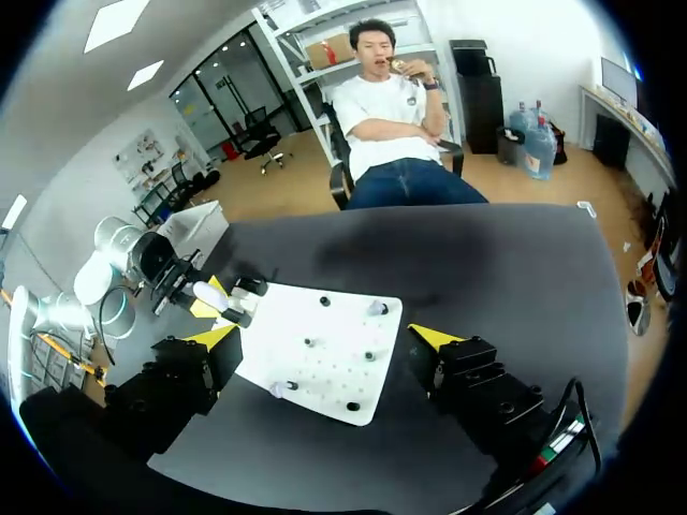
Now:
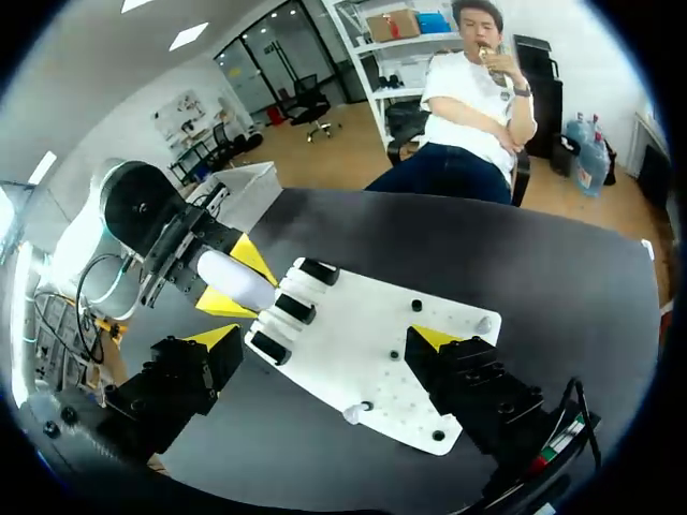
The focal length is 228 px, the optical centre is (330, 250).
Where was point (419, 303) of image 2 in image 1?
[326, 299]
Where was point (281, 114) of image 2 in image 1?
[236, 148]
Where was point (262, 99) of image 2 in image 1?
[217, 134]
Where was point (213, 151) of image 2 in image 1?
[173, 192]
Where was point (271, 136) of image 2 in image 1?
[227, 172]
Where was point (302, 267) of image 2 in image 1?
[239, 285]
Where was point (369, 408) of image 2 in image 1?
[293, 387]
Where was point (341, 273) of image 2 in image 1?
[268, 284]
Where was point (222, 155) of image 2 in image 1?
[182, 194]
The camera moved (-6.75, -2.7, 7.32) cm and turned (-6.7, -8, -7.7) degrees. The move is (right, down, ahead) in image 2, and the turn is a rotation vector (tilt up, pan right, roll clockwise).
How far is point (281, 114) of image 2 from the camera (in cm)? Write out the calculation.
Same point in image 1: (236, 148)
Lens distortion: too large to triangulate
Estimated depth ≈ 411.2 cm
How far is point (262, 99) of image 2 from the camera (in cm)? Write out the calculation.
Same point in image 1: (217, 134)
Lens distortion: too large to triangulate
Estimated depth ≈ 388.5 cm
